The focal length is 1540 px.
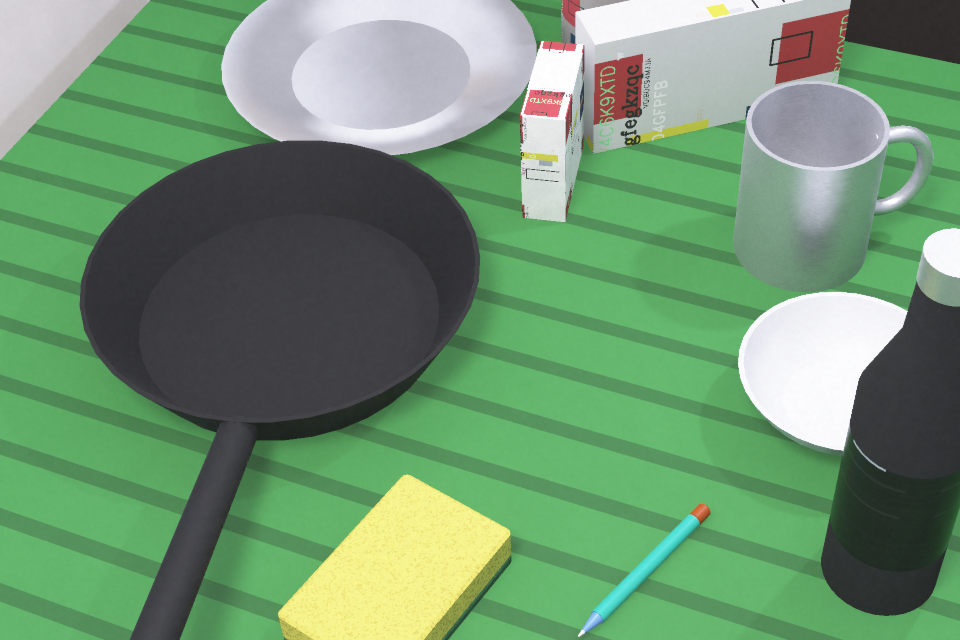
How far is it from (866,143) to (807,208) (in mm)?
72

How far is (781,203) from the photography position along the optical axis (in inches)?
35.96

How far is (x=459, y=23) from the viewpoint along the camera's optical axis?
115.3 centimetres

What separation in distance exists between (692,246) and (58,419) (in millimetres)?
407

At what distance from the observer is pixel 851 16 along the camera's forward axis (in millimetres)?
1340

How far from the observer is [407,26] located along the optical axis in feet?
3.805

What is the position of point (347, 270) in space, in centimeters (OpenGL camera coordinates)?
(-8.4, 3.1, -98.1)

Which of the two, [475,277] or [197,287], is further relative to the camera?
[197,287]

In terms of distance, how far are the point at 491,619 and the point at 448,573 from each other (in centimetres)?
3.6

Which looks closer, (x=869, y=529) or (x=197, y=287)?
(x=869, y=529)

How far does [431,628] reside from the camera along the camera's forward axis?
77.1 centimetres

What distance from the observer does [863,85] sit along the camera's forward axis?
43.16 inches

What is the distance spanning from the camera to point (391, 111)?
109.1 cm

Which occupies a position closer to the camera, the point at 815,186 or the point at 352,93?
the point at 815,186

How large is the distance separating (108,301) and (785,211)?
411mm

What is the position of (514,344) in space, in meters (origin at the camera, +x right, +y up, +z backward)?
(0.021, -0.015, -0.937)

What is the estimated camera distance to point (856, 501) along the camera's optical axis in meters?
0.748
